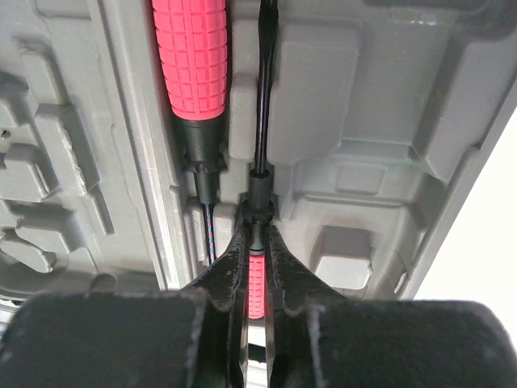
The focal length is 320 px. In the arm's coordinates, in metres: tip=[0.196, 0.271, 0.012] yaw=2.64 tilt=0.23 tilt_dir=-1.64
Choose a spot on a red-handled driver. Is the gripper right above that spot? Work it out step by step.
Red-handled driver: pixel (191, 26)
Where the gripper would land: (257, 229)
Offset right in the picture ≈ -0.018 m
Offset up in the picture ≈ 0.088 m
Picture right, in the arm's axes = (cos(yaw), sin(yaw)) = (cos(2.64), sin(2.64)) = (-0.877, 0.481)
Picture up, in the arm's axes = (-sin(yaw), cos(yaw)) = (-0.481, -0.877)
Move = offset right * picture right + offset up * picture up = -0.018 * (-0.877, 0.481) + 0.088 * (-0.481, -0.877) = (-0.027, -0.086) m
New position = tip + move = (0.196, 0.271) + (-0.027, -0.086) = (0.169, 0.185) m
Distance to move = sqrt((-0.027)^2 + (-0.086)^2) = 0.090 m
Lined up (within 0.02 m)? 0.090 >= 0.02, so no
